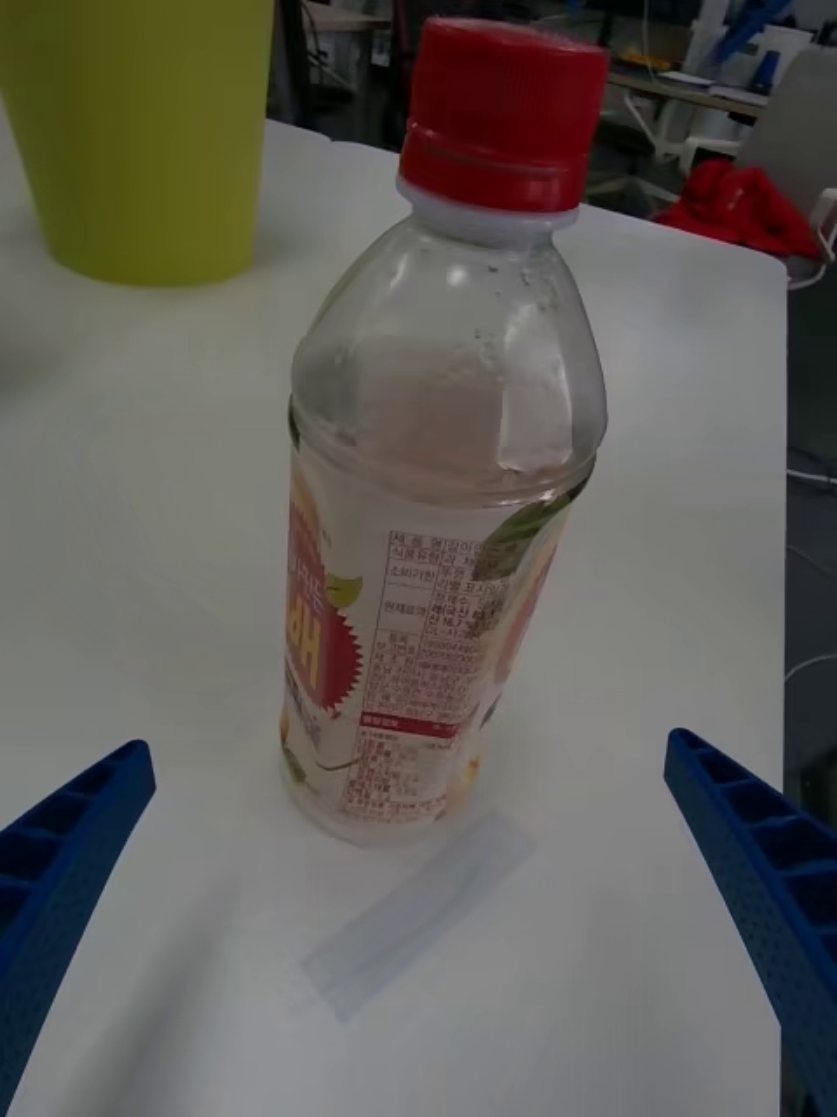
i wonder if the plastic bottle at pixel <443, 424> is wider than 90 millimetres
no
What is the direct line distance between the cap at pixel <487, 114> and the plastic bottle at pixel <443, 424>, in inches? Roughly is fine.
2 inches
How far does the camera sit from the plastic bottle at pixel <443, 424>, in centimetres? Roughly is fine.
12 centimetres
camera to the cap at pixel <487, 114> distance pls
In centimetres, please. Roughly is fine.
10 centimetres
